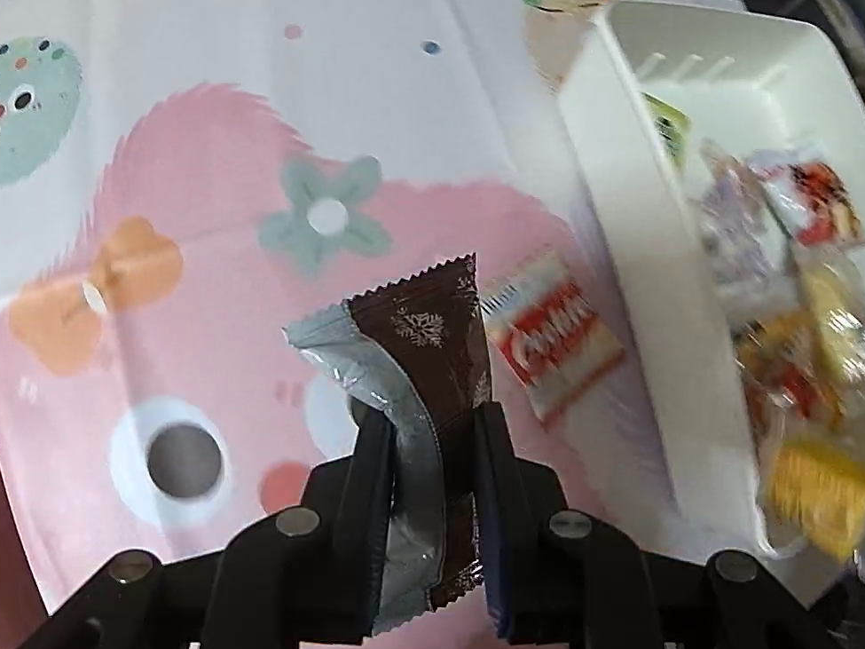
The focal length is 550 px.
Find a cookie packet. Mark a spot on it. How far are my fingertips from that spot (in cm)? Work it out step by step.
Where the fingertips would meet: pixel (422, 426), depth ≈ 13.1 cm
Cookie packet: pixel (547, 331), depth ≈ 29.2 cm
Forward = object depth - fingertip depth = 29.2 - 13.1 = 16.1 cm
Right of the fingertips ≈ 6.8 cm
Down from the fingertips ≈ -0.9 cm
Distance = sqrt(forward^2 + right^2 + down^2) = sqrt(16.1^2 + 6.8^2 + (-0.9)^2) = 17.5 cm
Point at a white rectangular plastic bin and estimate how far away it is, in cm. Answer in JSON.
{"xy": [754, 83], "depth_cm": 39.4}
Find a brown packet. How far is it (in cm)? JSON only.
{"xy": [404, 347], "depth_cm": 11.2}
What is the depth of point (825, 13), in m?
0.42
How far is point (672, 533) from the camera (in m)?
0.30
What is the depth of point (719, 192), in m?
0.32
